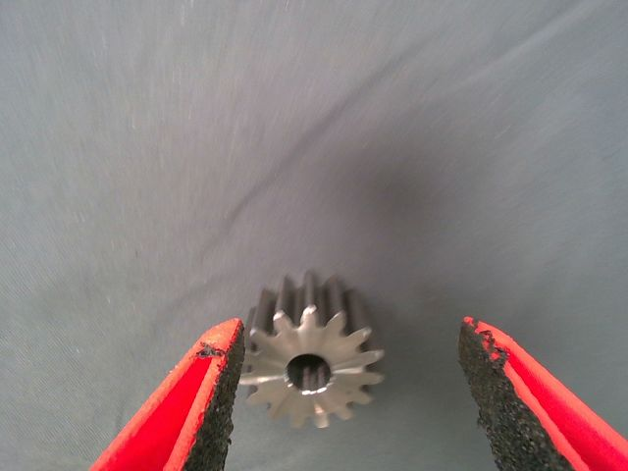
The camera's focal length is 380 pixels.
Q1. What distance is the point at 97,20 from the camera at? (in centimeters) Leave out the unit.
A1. 11.2

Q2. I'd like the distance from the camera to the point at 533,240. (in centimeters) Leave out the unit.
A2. 14.0

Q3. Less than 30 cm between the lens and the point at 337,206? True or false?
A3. true

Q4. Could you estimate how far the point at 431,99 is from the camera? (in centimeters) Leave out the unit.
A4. 12.4

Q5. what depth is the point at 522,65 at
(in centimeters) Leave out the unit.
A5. 11.9

